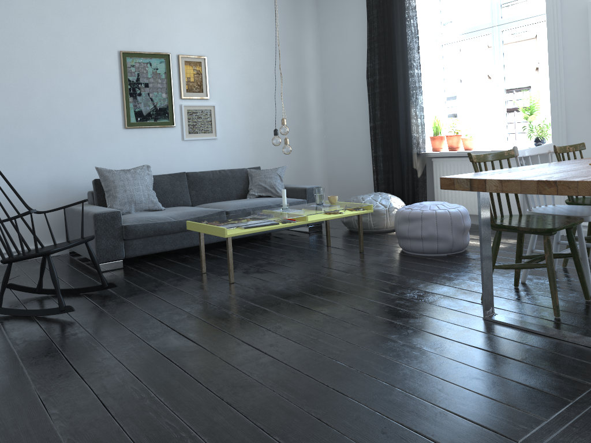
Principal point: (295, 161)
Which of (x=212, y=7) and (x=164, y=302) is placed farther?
(x=212, y=7)

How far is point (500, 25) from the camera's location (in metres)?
5.35

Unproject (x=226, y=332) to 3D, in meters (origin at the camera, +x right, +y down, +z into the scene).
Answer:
(-0.35, 0.87, 2.56)

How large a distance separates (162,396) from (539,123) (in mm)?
4509

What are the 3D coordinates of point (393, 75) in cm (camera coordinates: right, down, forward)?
(112, -97, 577)

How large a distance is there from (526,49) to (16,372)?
505cm

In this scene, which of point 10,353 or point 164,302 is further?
point 164,302

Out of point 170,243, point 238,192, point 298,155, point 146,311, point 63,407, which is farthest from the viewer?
point 298,155

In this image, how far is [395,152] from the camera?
5807 mm

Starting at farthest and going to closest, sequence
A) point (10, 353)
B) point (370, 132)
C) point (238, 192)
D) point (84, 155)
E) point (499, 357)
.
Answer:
point (370, 132) → point (238, 192) → point (84, 155) → point (10, 353) → point (499, 357)

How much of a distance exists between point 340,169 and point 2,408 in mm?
5233

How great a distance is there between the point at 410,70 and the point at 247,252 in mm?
2676

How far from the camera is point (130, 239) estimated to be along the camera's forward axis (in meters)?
4.22

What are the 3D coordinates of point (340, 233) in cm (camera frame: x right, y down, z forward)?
(47, 75, 524)

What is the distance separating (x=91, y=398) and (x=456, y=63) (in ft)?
16.7

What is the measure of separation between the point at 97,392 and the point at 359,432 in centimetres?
105

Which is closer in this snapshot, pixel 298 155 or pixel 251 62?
pixel 251 62

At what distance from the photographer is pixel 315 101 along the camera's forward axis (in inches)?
272

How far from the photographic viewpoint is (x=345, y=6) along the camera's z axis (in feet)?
21.4

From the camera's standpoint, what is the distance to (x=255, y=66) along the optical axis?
6.33 meters

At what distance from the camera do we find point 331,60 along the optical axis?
267 inches

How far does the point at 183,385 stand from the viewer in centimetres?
200

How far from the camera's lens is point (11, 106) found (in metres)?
4.72
